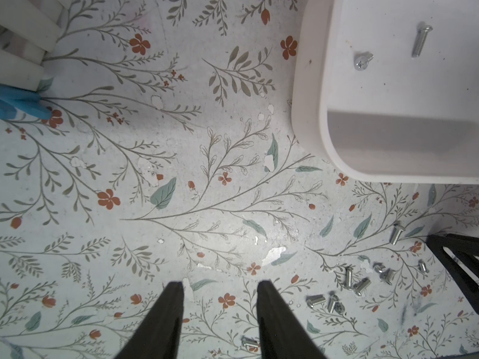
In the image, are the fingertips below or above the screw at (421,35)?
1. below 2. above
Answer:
1
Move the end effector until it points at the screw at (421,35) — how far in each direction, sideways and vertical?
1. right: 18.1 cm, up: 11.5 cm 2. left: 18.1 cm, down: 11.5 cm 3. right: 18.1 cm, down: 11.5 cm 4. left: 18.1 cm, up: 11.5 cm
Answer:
1
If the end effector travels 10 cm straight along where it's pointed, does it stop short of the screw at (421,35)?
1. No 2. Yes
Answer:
2
